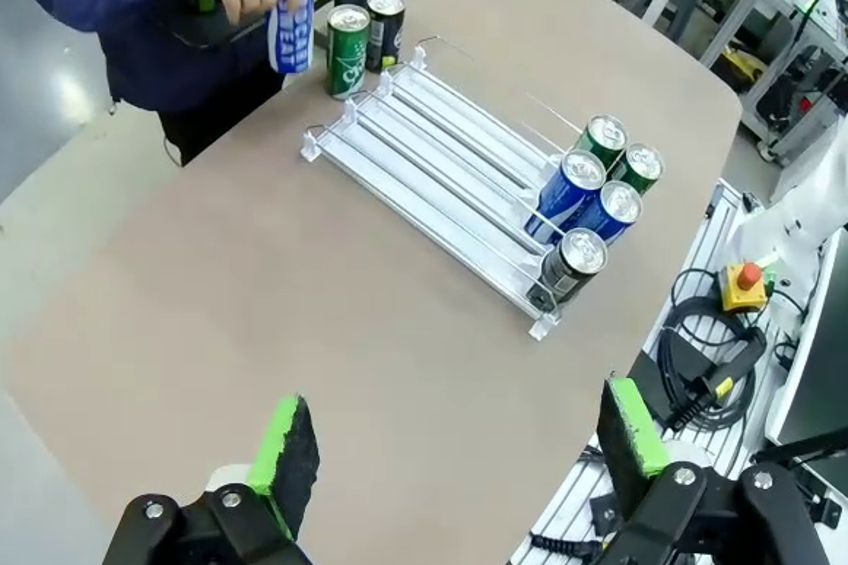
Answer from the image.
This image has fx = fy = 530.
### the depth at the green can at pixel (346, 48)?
~25 inches

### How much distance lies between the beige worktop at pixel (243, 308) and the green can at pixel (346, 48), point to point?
~13 inches

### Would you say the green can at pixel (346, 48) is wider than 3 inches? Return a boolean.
False

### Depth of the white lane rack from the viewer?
~27 inches

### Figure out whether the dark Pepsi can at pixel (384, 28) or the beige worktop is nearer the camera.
The beige worktop

